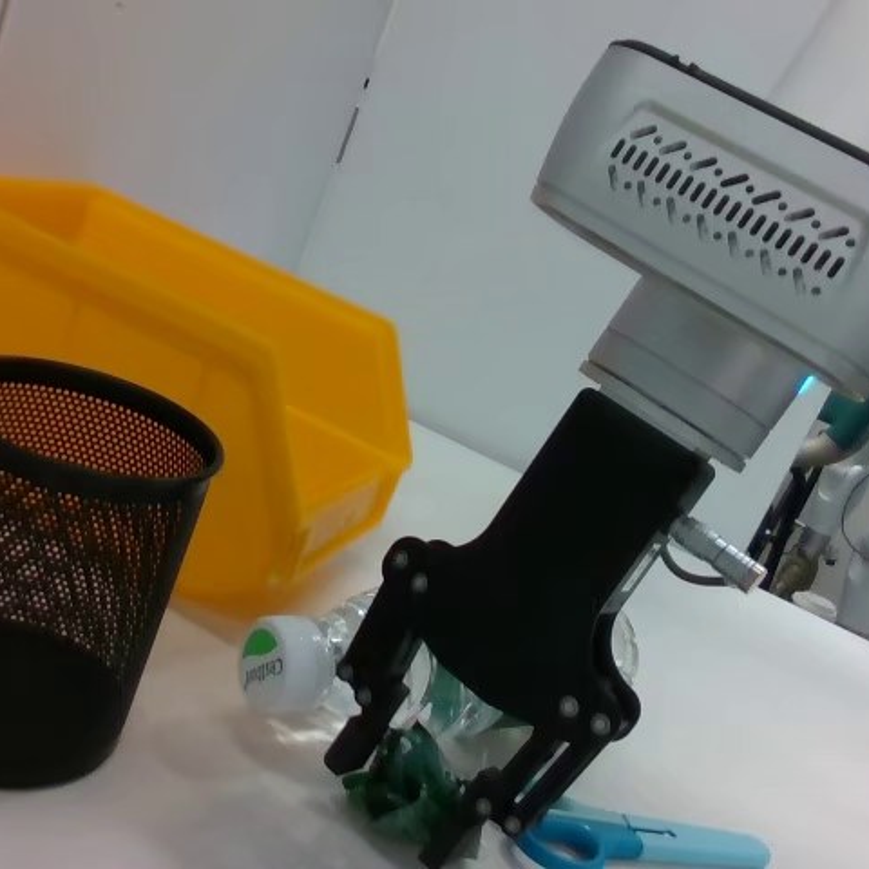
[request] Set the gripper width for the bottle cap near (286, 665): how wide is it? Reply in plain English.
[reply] Around 3.3 centimetres, I'd say.
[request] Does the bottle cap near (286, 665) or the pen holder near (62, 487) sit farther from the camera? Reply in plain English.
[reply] the bottle cap
